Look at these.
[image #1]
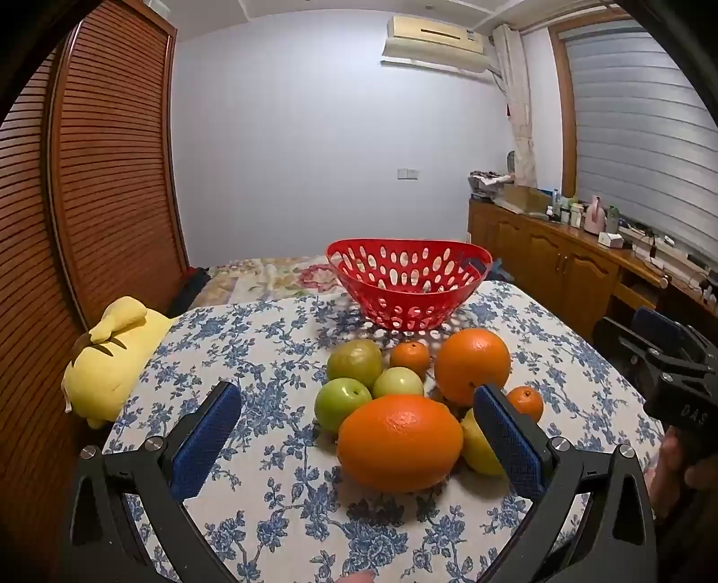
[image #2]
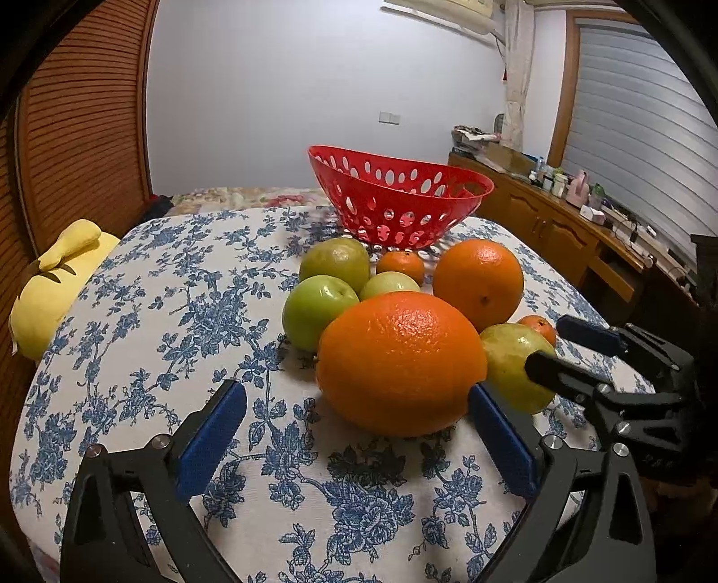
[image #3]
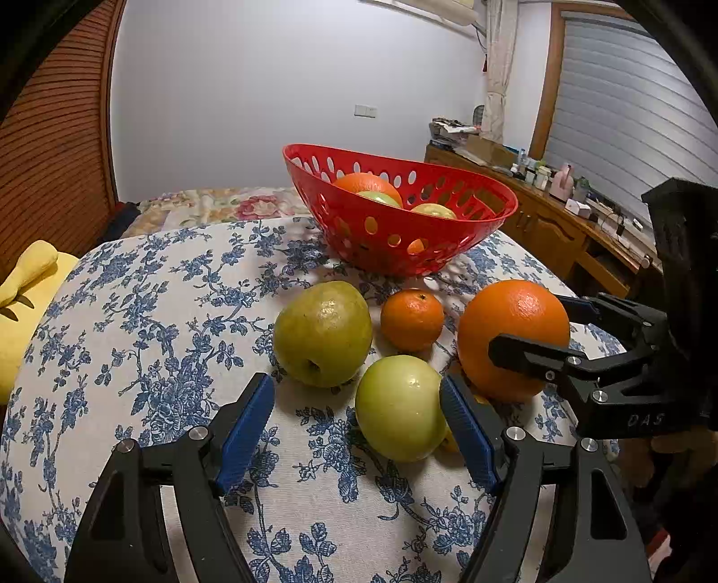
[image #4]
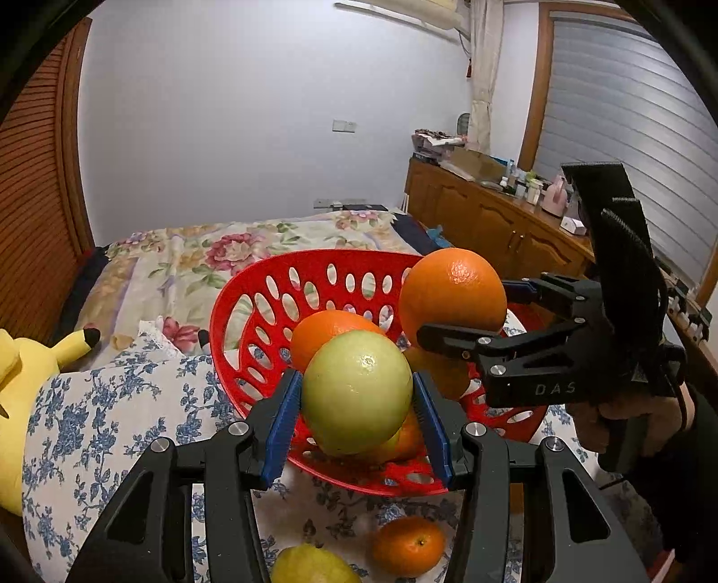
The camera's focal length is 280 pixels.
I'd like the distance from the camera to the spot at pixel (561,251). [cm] approx. 100.9 cm
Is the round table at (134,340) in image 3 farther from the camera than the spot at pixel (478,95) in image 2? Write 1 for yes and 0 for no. 0
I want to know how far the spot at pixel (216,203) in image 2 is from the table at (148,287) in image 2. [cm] approx. 101.4 cm
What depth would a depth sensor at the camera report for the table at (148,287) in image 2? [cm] approx. 22.2 cm
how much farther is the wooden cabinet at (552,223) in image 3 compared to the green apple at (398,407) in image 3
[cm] approx. 98.6 cm
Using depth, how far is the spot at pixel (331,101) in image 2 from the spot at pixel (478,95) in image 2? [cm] approx. 124.1 cm
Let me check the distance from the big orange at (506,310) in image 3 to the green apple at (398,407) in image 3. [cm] approx. 8.4 cm
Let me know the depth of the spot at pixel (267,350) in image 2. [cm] approx. 19.0 cm
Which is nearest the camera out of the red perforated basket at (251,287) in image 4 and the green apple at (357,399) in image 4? the green apple
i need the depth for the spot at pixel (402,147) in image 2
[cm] approx. 192.8 cm
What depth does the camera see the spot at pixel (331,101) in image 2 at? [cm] approx. 158.2 cm
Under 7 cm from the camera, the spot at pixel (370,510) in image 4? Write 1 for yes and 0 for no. 0
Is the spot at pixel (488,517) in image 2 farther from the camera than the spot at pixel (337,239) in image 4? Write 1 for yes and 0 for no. 0
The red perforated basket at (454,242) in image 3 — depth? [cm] approx. 20.3 cm
